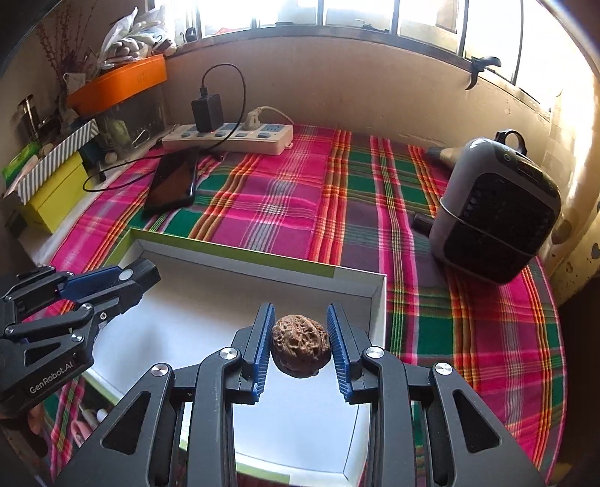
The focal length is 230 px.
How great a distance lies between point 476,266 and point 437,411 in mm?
179

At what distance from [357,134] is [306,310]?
36.4cm

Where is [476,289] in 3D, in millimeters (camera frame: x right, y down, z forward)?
(183, 39, 184)

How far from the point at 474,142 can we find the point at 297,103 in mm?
384

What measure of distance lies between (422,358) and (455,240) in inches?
4.15

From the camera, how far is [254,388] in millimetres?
67

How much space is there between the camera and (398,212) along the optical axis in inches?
9.99

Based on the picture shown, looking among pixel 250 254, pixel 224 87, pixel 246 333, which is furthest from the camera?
pixel 224 87

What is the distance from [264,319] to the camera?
0.336ft

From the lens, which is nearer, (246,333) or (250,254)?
(246,333)

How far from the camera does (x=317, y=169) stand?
30.7 cm

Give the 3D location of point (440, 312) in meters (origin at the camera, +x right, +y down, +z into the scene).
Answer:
(0.127, 0.054, 0.172)

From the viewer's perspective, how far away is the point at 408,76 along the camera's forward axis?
30.2 cm

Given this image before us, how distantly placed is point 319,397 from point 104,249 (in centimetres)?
29.1

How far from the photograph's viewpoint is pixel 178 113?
451 millimetres

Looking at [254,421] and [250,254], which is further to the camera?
[250,254]

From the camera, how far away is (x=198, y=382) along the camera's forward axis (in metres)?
0.06

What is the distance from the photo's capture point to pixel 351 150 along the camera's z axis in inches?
13.81

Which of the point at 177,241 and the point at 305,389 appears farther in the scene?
the point at 177,241

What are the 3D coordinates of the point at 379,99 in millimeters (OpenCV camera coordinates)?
(159, -298, 360)

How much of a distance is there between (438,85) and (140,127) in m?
0.64

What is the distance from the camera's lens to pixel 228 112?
1.453 ft

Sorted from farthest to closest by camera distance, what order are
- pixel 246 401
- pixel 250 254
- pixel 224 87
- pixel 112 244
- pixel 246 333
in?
pixel 224 87 > pixel 112 244 > pixel 250 254 > pixel 246 333 > pixel 246 401
